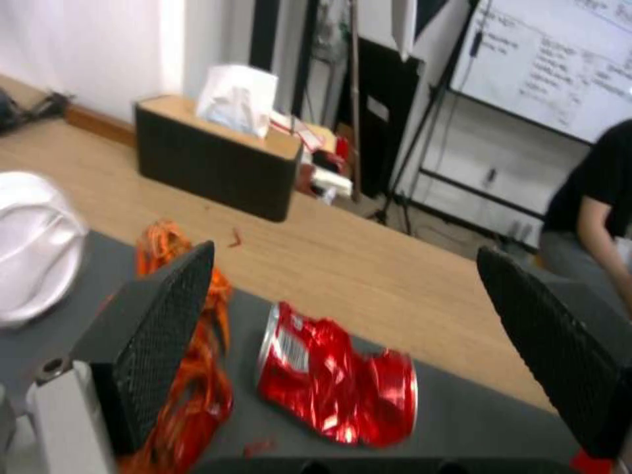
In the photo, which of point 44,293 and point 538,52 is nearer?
point 44,293

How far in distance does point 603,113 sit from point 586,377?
263.9 cm

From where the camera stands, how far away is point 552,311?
84 mm

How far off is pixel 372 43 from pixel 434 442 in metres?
2.364

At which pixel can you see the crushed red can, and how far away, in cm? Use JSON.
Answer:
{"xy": [336, 382], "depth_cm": 24.8}

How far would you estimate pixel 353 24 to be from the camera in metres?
2.153

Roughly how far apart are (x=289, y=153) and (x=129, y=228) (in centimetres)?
21.0

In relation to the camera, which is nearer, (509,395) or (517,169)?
(509,395)

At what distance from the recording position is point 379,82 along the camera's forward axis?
2.317 m

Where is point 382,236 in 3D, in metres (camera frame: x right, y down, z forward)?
(0.107, -0.001, 0.518)

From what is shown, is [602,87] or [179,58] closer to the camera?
[179,58]

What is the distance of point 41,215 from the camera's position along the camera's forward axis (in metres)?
0.231

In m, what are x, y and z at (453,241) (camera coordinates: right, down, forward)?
(1.006, 0.025, 2.330)

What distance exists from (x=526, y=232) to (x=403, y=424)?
107.13 inches

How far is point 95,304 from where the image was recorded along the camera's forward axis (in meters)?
0.284

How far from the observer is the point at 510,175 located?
2.369 metres

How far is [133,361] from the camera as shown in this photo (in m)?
0.072

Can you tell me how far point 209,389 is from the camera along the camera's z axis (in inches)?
9.01
